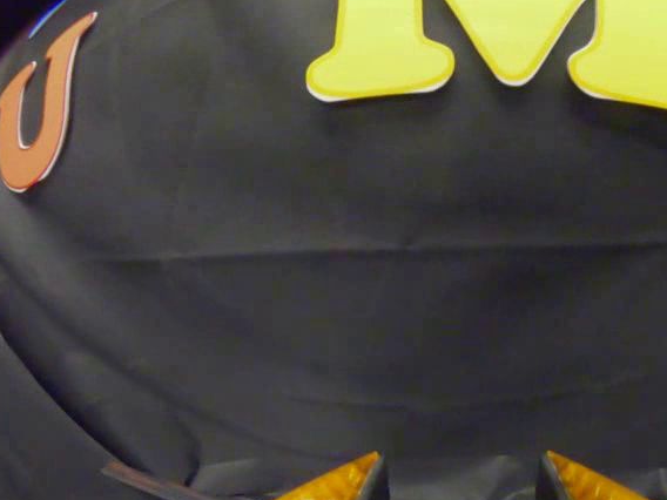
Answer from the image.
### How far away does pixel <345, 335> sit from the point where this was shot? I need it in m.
approx. 0.47 m

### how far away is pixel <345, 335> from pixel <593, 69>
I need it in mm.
approx. 445 mm

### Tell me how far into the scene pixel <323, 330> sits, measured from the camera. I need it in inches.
approx. 19 in

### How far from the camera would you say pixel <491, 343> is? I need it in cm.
approx. 43 cm

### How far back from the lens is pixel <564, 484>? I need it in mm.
approx. 87 mm

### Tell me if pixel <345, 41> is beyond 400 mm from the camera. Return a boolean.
false

